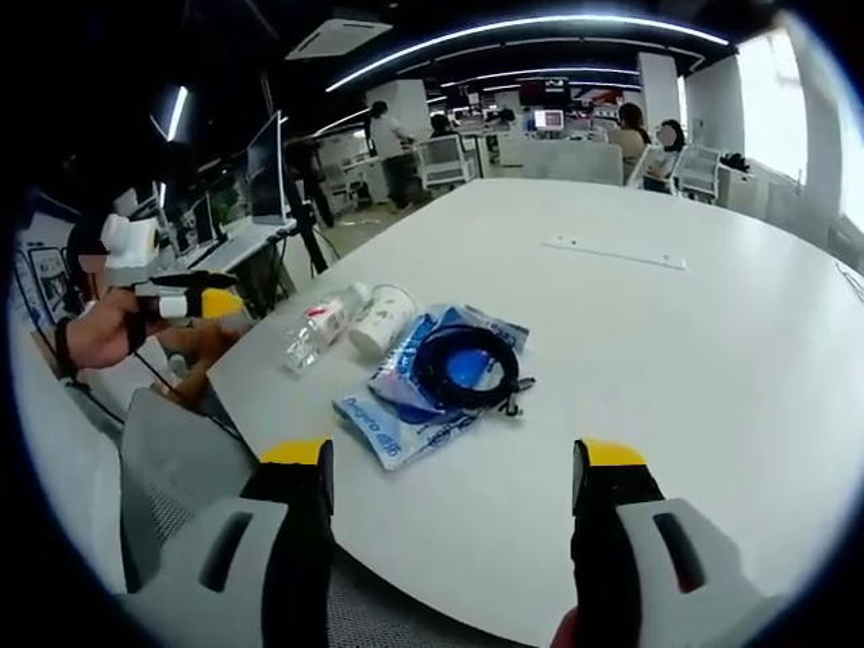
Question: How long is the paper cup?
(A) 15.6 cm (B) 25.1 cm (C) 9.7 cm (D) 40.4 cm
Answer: (C)

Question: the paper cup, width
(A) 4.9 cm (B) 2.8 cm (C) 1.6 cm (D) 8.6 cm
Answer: (A)

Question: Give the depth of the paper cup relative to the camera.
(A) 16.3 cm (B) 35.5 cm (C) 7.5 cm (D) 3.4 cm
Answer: (B)

